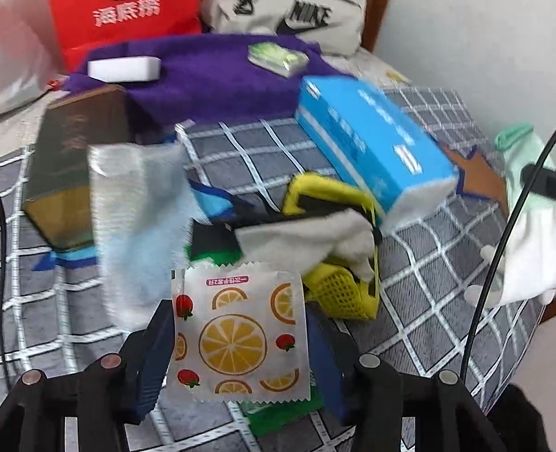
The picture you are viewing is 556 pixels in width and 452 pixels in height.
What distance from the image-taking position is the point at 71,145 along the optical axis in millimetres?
142

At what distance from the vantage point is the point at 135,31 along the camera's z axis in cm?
30.7

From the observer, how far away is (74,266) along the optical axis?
15.8 centimetres

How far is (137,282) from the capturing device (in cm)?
14.2

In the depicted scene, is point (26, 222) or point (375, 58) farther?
point (375, 58)

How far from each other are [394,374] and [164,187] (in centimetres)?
15.6

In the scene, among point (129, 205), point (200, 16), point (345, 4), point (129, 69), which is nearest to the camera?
point (129, 205)

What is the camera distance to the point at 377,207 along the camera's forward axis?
8.48 inches

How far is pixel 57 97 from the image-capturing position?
27.4 centimetres

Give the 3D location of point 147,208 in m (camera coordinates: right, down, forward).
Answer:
(-0.075, -0.011, 0.149)

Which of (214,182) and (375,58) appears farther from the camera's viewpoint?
(375,58)

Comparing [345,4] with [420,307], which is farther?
[345,4]

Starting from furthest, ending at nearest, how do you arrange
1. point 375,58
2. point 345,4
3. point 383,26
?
point 383,26 > point 375,58 > point 345,4

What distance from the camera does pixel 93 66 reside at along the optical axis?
245mm

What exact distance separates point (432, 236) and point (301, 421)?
0.629 feet

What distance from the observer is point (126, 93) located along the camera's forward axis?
0.645 feet

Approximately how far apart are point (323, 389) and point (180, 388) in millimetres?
62

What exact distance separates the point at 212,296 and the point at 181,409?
7.7 cm

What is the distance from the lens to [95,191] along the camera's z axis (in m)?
0.126

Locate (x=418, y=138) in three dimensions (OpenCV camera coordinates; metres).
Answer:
(0.127, -0.077, 0.220)

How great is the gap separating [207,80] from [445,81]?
58.2 cm

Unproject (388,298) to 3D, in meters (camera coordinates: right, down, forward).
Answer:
(0.083, 0.052, 0.192)

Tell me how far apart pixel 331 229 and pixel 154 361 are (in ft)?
0.403
